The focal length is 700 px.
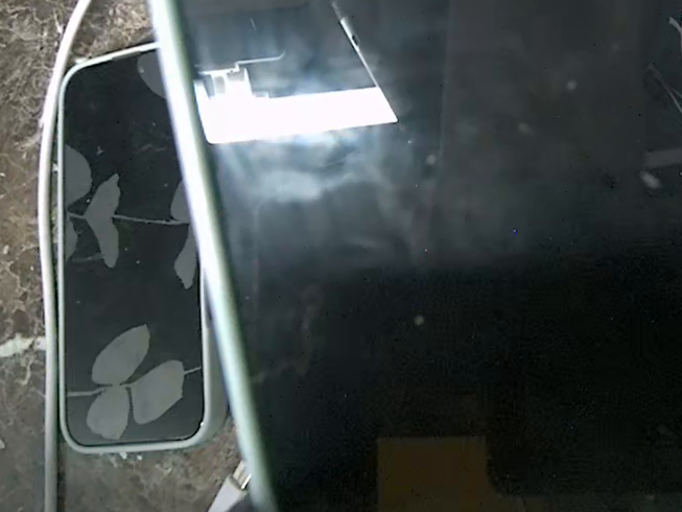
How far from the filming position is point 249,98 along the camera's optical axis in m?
0.073

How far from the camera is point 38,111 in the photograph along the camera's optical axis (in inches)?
14.46

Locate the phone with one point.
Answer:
(522, 133)

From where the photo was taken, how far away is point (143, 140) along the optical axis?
324 mm

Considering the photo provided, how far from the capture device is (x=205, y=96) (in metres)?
0.074

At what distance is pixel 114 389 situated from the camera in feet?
1.086

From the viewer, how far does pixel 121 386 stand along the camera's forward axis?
0.329m

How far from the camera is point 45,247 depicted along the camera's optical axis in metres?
0.359

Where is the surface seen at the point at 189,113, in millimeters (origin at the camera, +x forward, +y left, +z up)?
(73, 14, 13)

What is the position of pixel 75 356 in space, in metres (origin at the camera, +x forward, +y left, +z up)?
(0.341, 0.100, -0.034)

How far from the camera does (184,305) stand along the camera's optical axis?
0.311 meters
